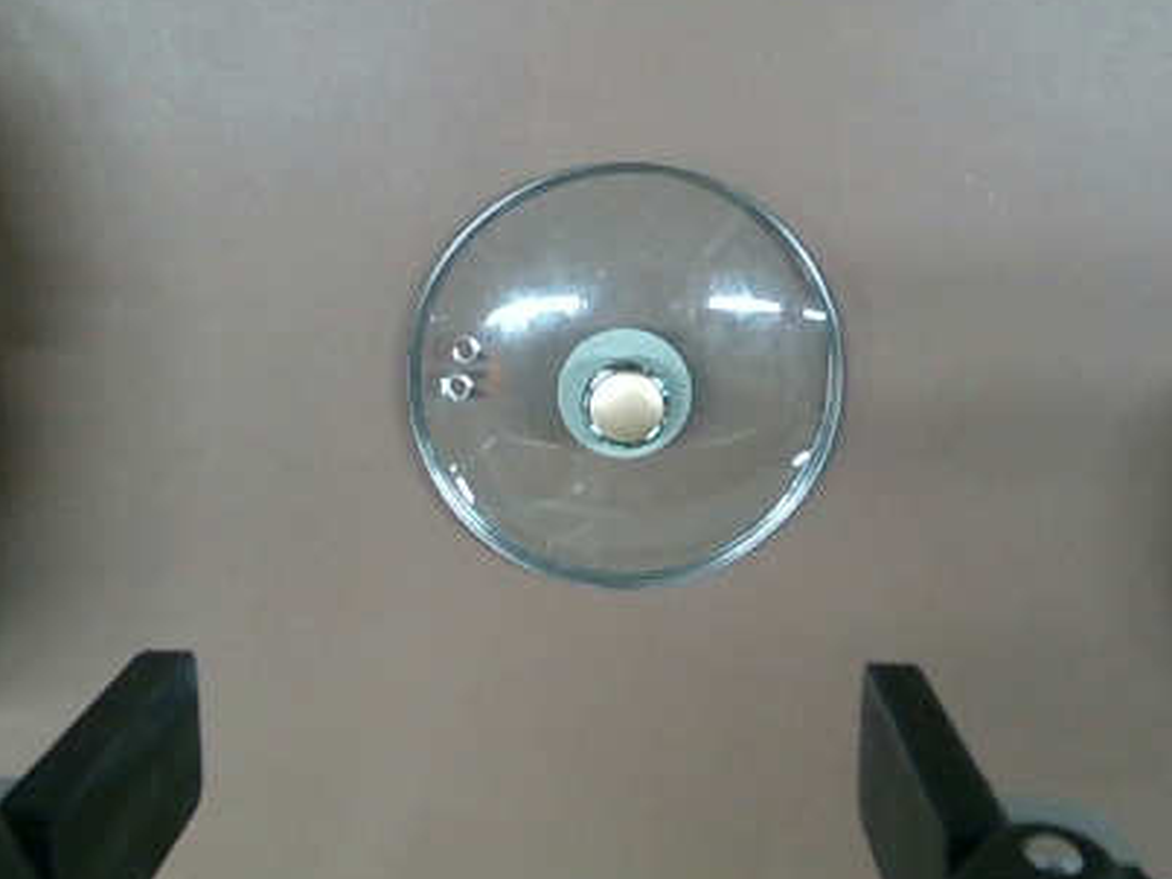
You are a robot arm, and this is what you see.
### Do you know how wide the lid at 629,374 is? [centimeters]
24.0 cm.

